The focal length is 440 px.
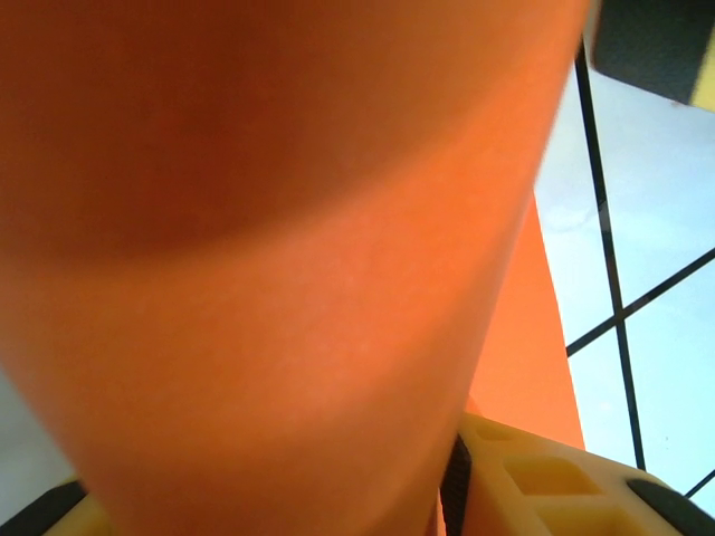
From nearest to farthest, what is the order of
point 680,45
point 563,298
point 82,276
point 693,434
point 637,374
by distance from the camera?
1. point 82,276
2. point 680,45
3. point 563,298
4. point 637,374
5. point 693,434

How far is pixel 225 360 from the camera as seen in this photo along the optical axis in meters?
0.056

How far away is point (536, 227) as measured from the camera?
11.5 centimetres

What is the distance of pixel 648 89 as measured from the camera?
83mm

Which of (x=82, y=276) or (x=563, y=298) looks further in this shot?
(x=563, y=298)

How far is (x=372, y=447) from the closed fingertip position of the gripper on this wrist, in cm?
3.0

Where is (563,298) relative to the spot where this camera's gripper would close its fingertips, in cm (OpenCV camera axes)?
(5.8, -2.6, 3.1)

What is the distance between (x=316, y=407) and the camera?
60mm

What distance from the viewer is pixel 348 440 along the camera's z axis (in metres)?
0.063

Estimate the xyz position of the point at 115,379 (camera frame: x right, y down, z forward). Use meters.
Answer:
(-0.030, 0.014, 0.055)

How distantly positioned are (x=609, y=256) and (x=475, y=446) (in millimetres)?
84

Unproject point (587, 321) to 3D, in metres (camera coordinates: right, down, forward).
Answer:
(0.069, 0.015, 0.131)

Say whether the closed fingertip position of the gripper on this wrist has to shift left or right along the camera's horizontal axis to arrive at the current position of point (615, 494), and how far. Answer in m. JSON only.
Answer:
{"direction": "right", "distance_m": 0.034}

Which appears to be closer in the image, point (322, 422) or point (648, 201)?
point (322, 422)

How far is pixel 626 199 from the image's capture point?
0.125 meters

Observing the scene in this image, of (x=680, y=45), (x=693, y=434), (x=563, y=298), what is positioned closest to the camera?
(x=680, y=45)

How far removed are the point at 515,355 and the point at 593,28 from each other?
0.080m

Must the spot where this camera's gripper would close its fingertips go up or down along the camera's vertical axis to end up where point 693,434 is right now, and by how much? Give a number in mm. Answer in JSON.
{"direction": "down", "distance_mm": 29}

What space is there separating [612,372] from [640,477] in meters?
0.088

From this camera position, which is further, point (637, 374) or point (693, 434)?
point (693, 434)

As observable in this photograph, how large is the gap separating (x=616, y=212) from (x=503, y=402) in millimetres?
63

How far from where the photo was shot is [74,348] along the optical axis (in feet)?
0.180

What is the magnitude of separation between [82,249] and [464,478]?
0.218 ft

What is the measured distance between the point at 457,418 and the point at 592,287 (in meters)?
0.073

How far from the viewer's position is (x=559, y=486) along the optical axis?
0.070m

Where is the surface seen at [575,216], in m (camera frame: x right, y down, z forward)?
(0.060, -0.015, 0.119)

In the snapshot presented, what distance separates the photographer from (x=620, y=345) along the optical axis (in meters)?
0.139
